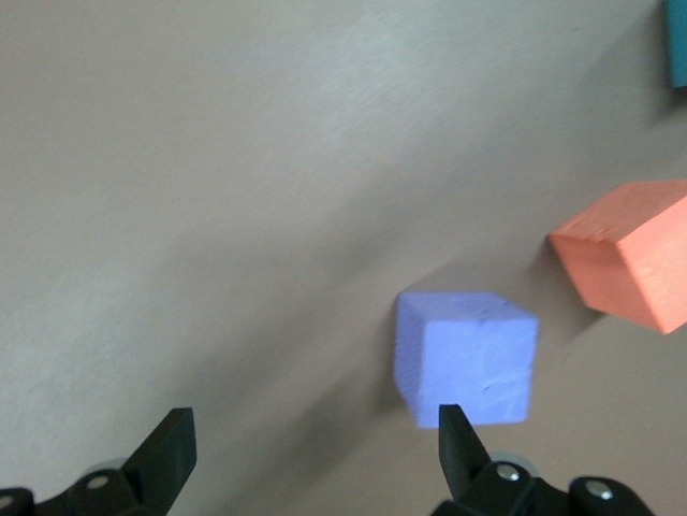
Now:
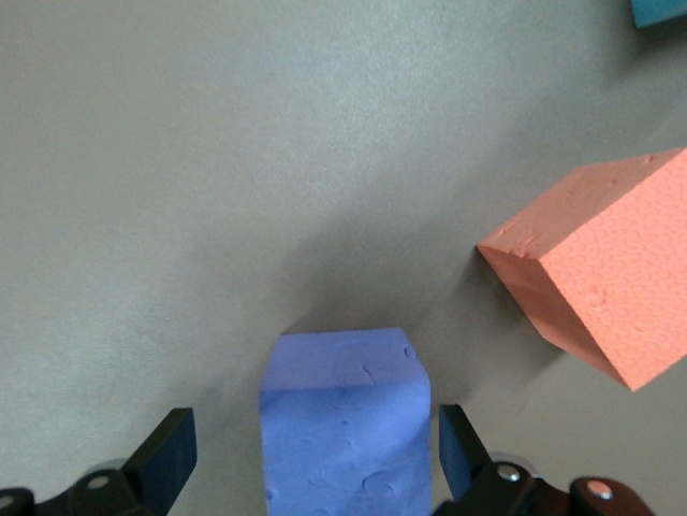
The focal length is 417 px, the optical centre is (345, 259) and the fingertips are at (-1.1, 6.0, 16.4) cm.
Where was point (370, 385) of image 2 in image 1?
[497, 321]
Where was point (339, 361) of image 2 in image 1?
[463, 308]
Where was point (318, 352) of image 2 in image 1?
[441, 302]
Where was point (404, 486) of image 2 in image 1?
[513, 394]
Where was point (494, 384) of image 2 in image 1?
[548, 339]
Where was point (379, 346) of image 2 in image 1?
[484, 301]
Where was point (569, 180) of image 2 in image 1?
[619, 192]
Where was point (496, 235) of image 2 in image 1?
[566, 228]
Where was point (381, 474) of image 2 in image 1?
[499, 384]
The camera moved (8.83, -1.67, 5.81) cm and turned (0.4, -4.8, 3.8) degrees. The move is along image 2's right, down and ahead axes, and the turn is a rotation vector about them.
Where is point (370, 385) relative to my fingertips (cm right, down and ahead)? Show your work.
Same point in image 1: (497, 321)
Lens distortion: small
Without the rotation = (497, 321) rotated by (-0.4, 4.8, -3.8) degrees = (542, 314)
Shift in x = 542 - 370 = 172 px
Pixels from centre = 542 - 345 = 197 px
Depth = (focal length · move right - pixels from centre · move ahead) / shift = (417 · 8.83 - 197 · 5.81) / 172 = (3682.11 - 1144.57) / 172 = 2537.54 / 172 = 14.8 cm
Right of the camera = (x - centre x) · depth / focal length = (370 - 345) · 14.8 / 417 = 0.9 cm
Down from the camera = (y - centre y) · depth / focal length = (385 - 259) · 14.8 / 417 = 4.5 cm
From the fingertips = (right, down, depth) - fingertips = (0.9, 4.5, 14.8) - (-1.1, 6.0, 16.4) = (2.0, -1.5, -1.6) cm
Between the fingers? maybe
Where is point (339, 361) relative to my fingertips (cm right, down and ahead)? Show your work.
Same point in image 1: (463, 308)
Lens distortion: small
Without the rotation = (463, 308) rotated by (-0.4, 4.8, -3.8) degrees = (505, 303)
Shift in x = 505 - 339 = 166 px
Pixels from centre = 505 - 345 = 160 px
Depth = (focal length · move right - pixels from centre · move ahead) / shift = (417 · 8.83 - 160 · 5.81) / 166 = (3682.11 - 929.6) / 166 = 2752.51 / 166 = 16.6 cm
Right of the camera = (x - centre x) · depth / focal length = (339 - 345) · 16.6 / 417 = -0.2 cm
Down from the camera = (y - centre y) · depth / focal length = (361 - 259) · 16.6 / 417 = 4.1 cm
From the fingertips = (right, down, depth) - fingertips = (-0.2, 4.1, 16.6) - (-1.1, 6.0, 16.4) = (0.9, -1.9, 0.2) cm
Between the fingers? no
